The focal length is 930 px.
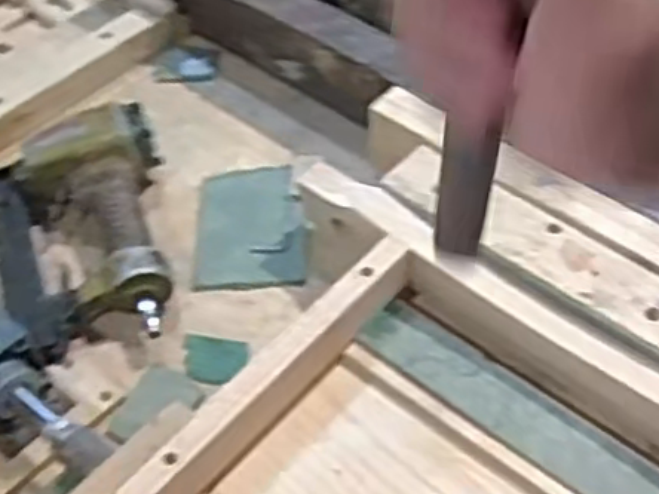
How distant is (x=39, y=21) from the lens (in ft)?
5.336

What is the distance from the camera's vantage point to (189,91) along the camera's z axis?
931mm

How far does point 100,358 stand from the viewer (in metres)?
0.731

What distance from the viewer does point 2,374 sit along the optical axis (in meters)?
0.655

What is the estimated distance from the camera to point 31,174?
0.806 m

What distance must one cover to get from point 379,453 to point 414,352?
8.2cm

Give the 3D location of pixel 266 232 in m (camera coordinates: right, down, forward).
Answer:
(-0.050, -0.012, 0.802)

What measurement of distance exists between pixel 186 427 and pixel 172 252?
22.4cm

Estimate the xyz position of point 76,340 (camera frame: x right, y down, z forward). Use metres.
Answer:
(-0.193, 0.074, 0.746)

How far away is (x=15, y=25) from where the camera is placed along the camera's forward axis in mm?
1618

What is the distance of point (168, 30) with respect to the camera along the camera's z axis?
965 millimetres

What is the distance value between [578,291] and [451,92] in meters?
0.390

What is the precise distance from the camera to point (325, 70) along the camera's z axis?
0.858m

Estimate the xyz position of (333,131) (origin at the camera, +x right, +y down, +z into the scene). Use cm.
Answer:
(0.7, -10.9, 88.6)

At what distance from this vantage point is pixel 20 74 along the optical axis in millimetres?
930
